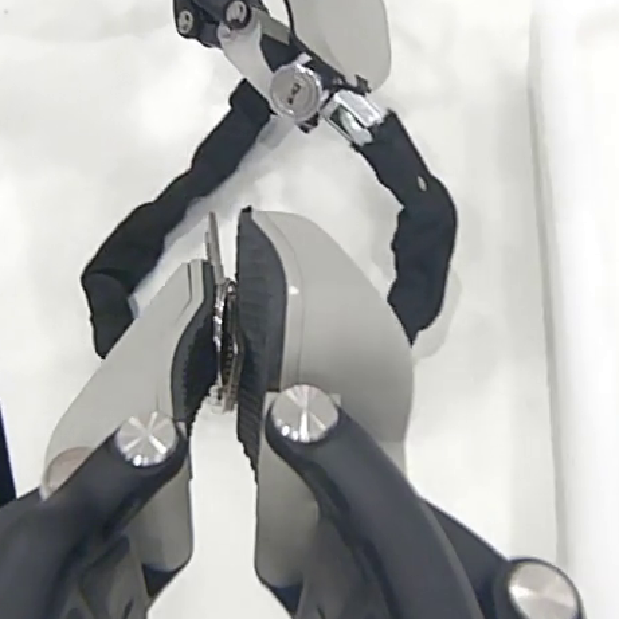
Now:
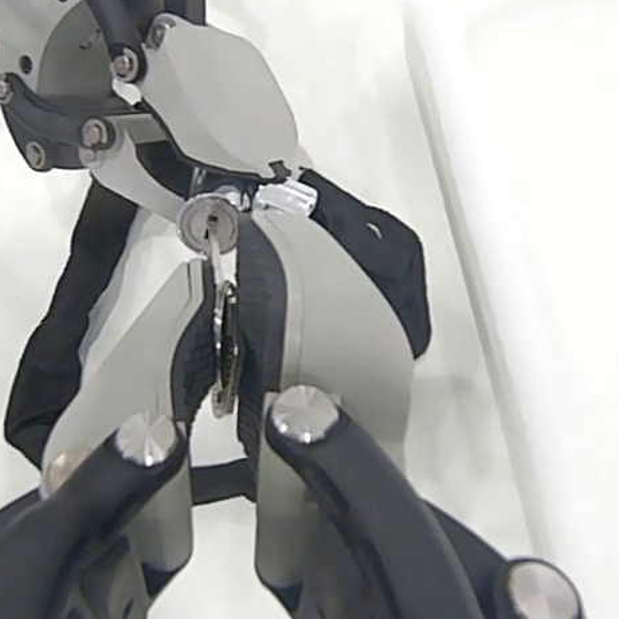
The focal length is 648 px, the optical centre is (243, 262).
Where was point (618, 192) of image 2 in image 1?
out of view
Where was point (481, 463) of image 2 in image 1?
[522, 409]
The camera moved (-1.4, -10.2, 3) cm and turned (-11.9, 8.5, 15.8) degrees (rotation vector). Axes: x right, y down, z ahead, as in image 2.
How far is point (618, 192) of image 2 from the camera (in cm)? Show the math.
Same point in image 1: out of view, so can't triangulate
Depth by eye ≈ 21.0 cm
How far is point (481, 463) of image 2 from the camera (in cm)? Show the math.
Same point in image 1: (522, 409)
Lens distortion: too large to triangulate
Depth by eye ≈ 24.7 cm
